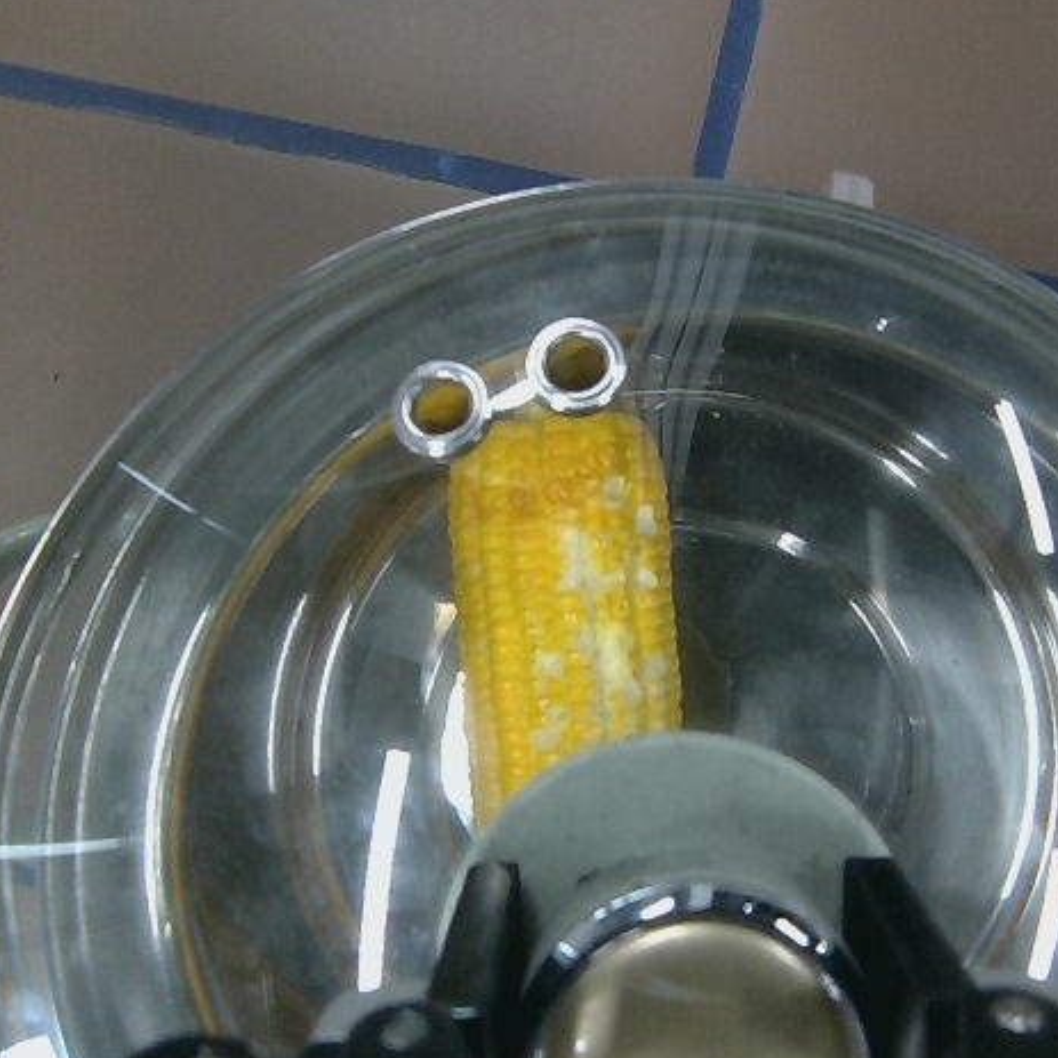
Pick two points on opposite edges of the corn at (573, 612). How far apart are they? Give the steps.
True span ≈ 4.7 cm
Opposite edges: (460, 622), (669, 605)
Span in pixels = √((669 − 460)² + (622 − 605)²) = 210 px
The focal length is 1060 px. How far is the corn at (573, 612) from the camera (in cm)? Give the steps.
Depth = focal length × true span / span in pixels = 1060 × 4.7 / 210 = 23.7 cm
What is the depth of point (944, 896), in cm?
26.9
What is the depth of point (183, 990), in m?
0.204
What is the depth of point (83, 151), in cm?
32.3
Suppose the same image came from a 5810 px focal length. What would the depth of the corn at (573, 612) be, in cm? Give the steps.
Depth = focal length × true span / span in pixels = 5810 × 4.7 / 210 = 130.0 cm
